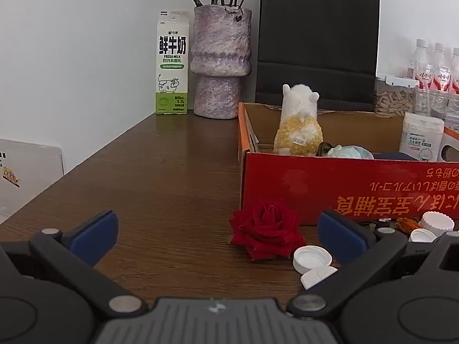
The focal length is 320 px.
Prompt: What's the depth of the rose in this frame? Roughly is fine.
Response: about 225mm

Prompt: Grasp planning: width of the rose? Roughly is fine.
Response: about 53mm

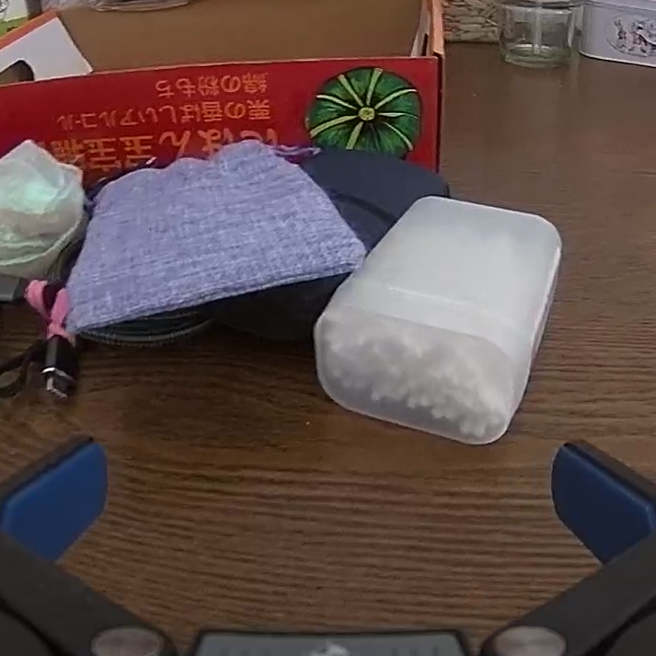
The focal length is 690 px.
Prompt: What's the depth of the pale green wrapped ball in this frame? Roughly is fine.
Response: about 262mm

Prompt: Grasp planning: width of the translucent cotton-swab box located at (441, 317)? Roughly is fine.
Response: about 63mm

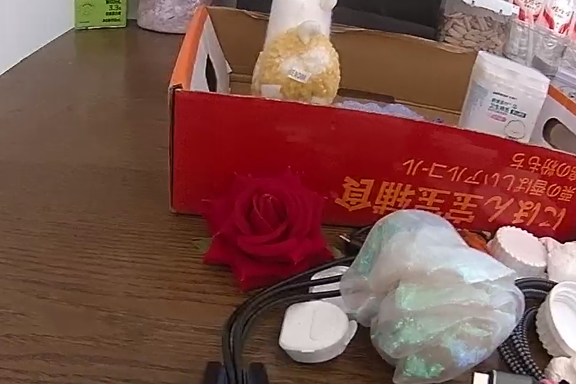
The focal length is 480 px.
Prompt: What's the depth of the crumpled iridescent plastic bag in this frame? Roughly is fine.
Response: about 158mm

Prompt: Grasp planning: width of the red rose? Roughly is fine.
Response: about 52mm

